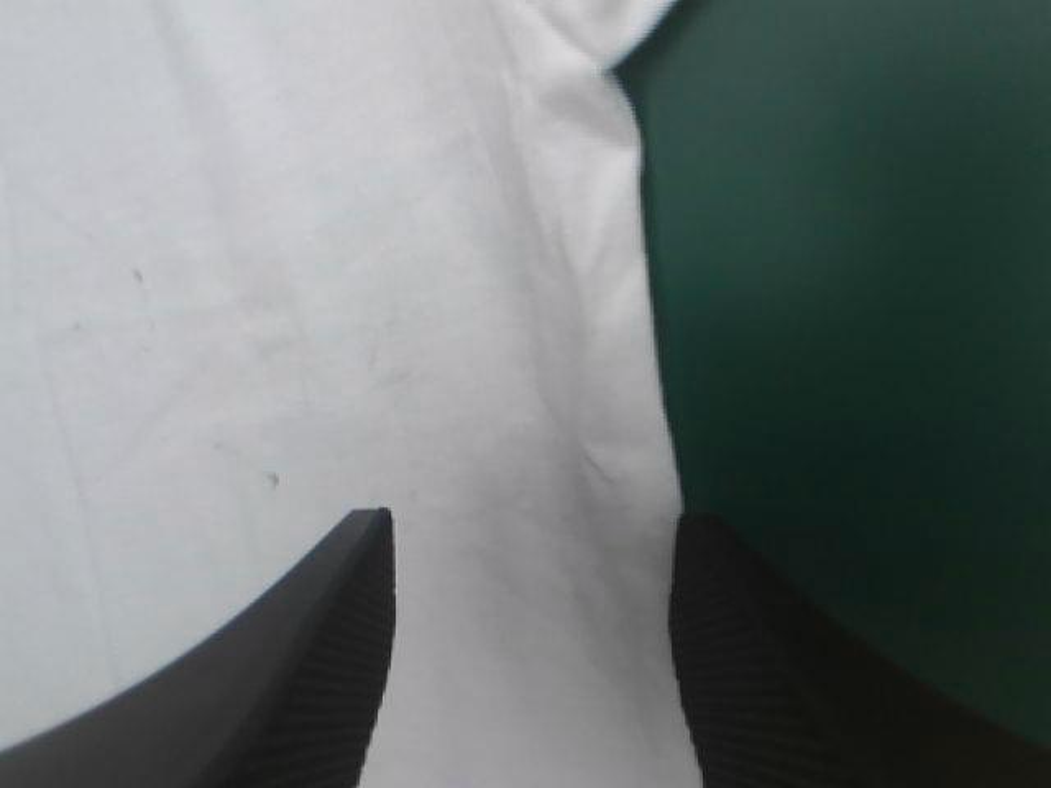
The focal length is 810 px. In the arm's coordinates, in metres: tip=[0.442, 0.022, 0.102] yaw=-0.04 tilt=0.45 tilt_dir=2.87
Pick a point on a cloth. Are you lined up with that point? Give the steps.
Cloth: pixel (322, 263)
Where the gripper would land: (577, 520)
Gap right in the image ≈ -0.057 m
Gap up in the image ≈ 0.039 m
Image right, in the arm's axes = (cos(yaw), sin(yaw)) = (cos(-0.04), sin(-0.04)) = (0.999, -0.040)
Image up, in the arm's axes = (-sin(yaw), cos(yaw)) = (0.040, 0.999)
Move = gap right × image right + gap up × image up = -0.057 × (0.999, -0.040) + 0.039 × (0.040, 0.999) = (-0.055, 0.041) m
Target = tip + move = (0.442, 0.022) + (-0.055, 0.041) = (0.387, 0.063) m
Length of the move = √((-0.055)² + 0.041²) = 0.069 m
Lined up (within 0.02 m)? 0.069 ≥ 0.02, so no
